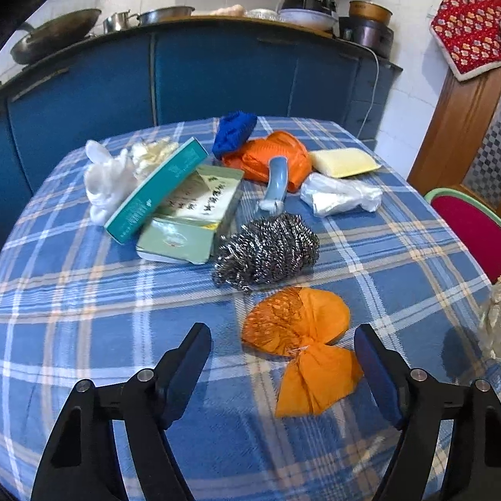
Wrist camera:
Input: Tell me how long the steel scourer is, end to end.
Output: 0.064 m.
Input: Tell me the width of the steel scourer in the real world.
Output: 0.041 m.
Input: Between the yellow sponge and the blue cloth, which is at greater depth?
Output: The yellow sponge.
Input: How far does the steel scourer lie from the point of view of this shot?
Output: 0.133 m.
